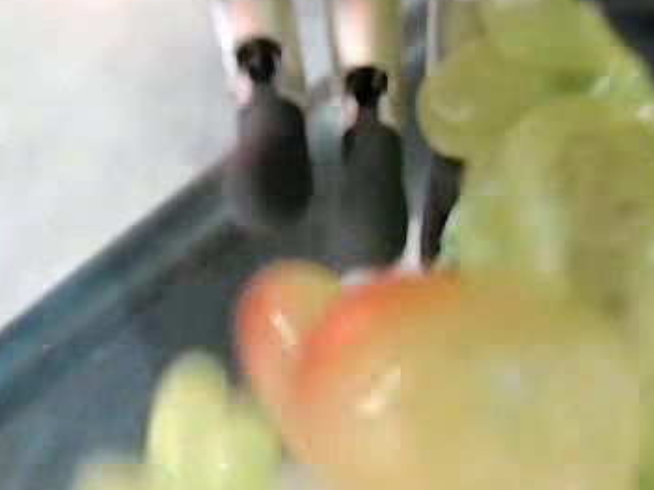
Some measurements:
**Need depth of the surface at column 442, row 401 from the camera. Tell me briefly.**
Roughly 6.5 centimetres from the viewpoint.

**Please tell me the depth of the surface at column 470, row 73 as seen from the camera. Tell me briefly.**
It's 9.1 centimetres away.

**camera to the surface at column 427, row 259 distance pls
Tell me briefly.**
The depth is 12.9 centimetres.

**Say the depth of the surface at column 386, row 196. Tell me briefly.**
Around 10.8 centimetres.

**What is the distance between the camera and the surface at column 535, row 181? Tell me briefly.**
7.4 centimetres, roughly.

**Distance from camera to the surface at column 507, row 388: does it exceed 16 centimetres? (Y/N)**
N

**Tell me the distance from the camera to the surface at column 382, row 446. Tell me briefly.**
It's roughly 6.6 centimetres from the lens.

